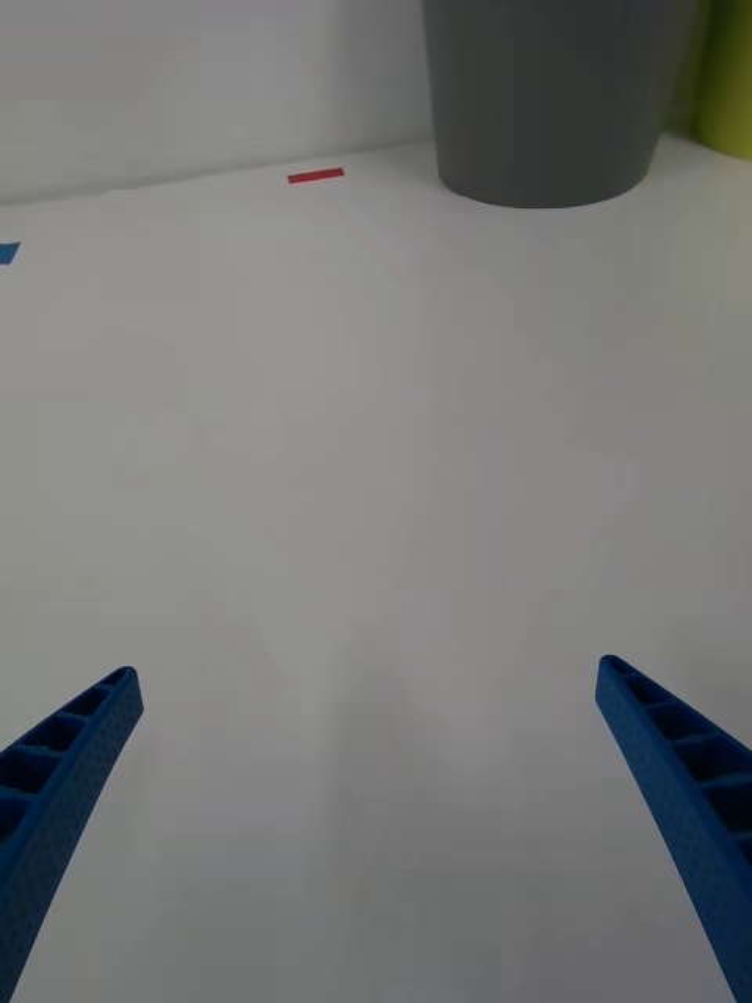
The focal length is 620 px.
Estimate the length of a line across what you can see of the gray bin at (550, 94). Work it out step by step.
True size ~ 15.8 cm
Edges: (431, 104), (669, 104)
Apparent size = 669 - 431 = 238 px
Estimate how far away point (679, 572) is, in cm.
20.7
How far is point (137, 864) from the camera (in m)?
0.160
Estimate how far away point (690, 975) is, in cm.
13.4
